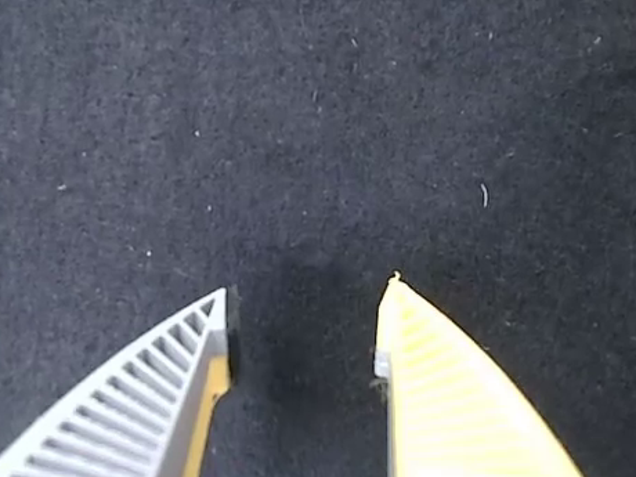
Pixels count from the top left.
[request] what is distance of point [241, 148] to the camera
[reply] ~0.148 meters.
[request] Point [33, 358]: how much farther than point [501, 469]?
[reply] ~0.060 meters.
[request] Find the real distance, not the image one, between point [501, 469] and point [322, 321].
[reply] ~0.065 meters.
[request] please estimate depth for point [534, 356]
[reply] ~0.145 meters.
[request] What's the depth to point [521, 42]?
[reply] ~0.149 meters.
